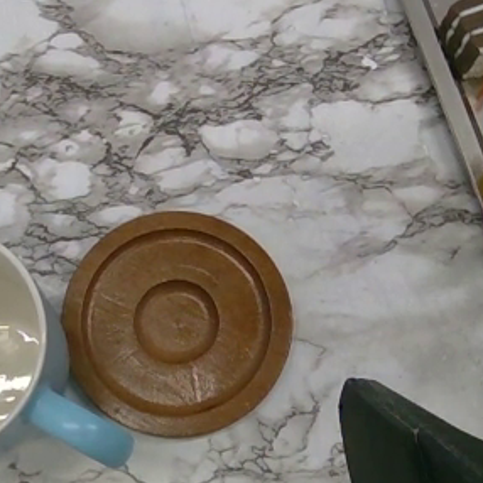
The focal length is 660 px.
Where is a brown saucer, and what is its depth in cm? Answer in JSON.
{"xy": [176, 316], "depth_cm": 32.0}
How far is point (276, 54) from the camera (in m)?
0.356
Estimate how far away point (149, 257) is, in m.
0.323
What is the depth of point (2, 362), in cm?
31.6
